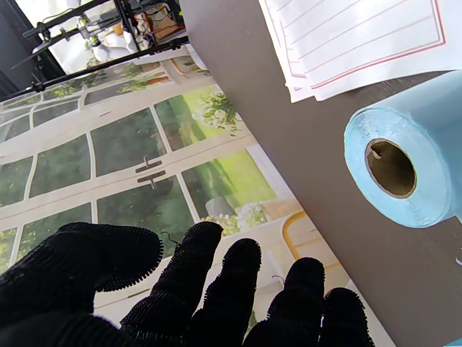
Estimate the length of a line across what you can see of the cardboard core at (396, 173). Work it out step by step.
True size ≈ 4.2 cm
Edge pixels: (369, 144), (413, 191)
Size in the image = √((413 − 369)² + (191 − 144)²) = 64 px
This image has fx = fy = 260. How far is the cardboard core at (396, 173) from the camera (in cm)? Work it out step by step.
Distance from the camera = focal length × true size / size in the image = 260 × 4.2 / 64 = 17.1 cm
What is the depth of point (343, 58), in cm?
25.7
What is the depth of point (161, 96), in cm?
85.7
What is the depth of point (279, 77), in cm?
41.1
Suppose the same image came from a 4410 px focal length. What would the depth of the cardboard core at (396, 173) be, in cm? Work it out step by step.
Distance from the camera = focal length × true size / size in the image = 4410 × 4.2 / 64 = 289.4 cm
